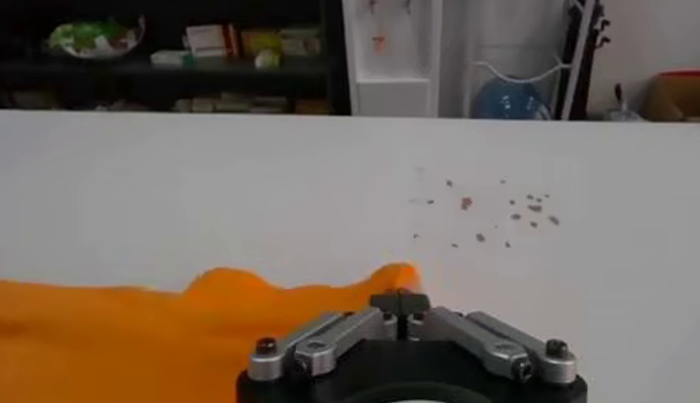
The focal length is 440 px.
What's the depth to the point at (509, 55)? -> 167.5 centimetres from the camera.
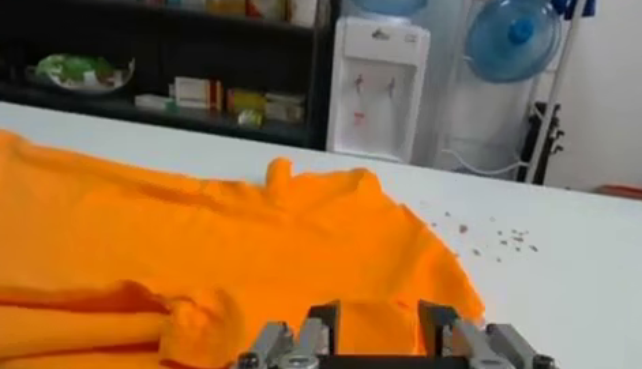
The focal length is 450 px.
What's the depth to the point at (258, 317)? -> 28.4 centimetres from the camera.
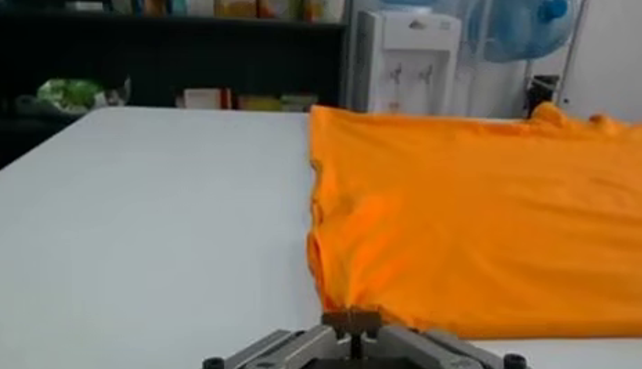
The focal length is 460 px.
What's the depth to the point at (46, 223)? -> 33.6 centimetres from the camera.
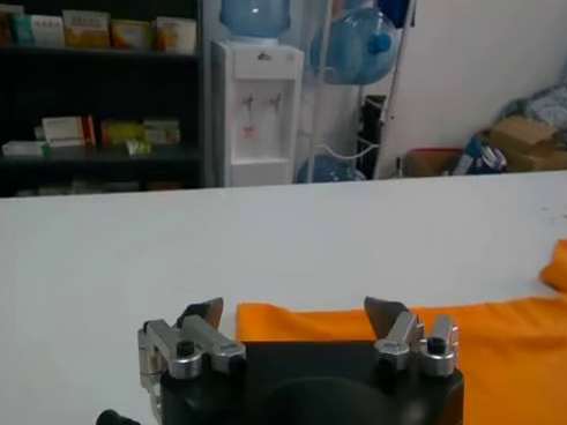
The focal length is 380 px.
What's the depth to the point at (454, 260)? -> 42.1 centimetres from the camera.
